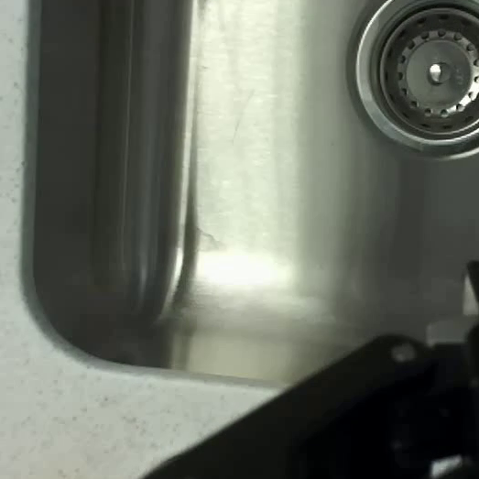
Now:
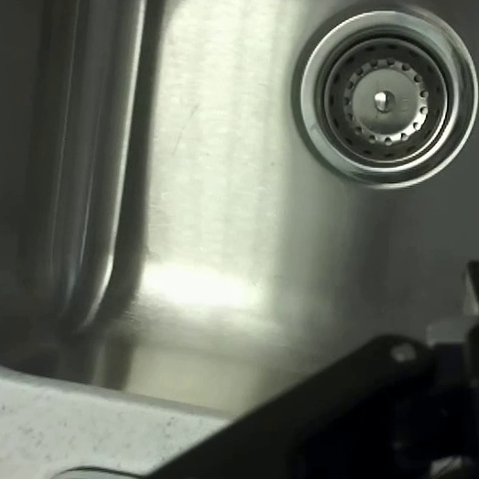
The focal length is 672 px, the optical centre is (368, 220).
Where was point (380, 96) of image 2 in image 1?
[435, 68]
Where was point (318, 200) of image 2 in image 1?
[377, 176]
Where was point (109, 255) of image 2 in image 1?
[178, 247]
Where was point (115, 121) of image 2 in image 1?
[174, 112]
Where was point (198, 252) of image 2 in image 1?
[263, 238]
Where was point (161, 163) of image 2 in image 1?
[221, 151]
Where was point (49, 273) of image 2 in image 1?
[121, 268]
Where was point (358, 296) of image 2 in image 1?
[426, 270]
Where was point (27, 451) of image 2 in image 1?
[132, 440]
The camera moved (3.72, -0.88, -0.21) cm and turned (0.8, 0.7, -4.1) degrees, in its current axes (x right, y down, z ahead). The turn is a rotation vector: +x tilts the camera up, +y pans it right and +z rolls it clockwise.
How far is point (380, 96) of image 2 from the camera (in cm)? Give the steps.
Same point in image 1: (435, 68)
Lens distortion: small
Corrected for the turn = (435, 68) rotated by (-0.8, -0.7, 4.1) degrees = (437, 83)
Parallax in x = 437 - 380 = 57 px
Pixels from centre = 437 - 368 = 69 px
Depth = (focal length × move right - pixels from centre × move ahead) / parallax = (672 × 3.72 - 69 × (-0.21)) / 57 = (2499.84 - (-14.49)) / 57 = 2514.33 / 57 = 44.1 cm
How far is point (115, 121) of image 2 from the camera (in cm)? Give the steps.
Same point in image 1: (174, 112)
Lens distortion: small
Corrected for the turn = (174, 112) rotated by (-0.8, -0.7, 4.1) degrees = (173, 107)
Parallax in x = 173 - 115 = 58 px
Pixels from centre = 173 - 368 = -195 px
Depth = (focal length × move right - pixels from centre × move ahead) / parallax = (672 × 3.72 - (-195) × (-0.21)) / 58 = (2499.84 - 40.95) / 58 = 2458.89 / 58 = 42.4 cm
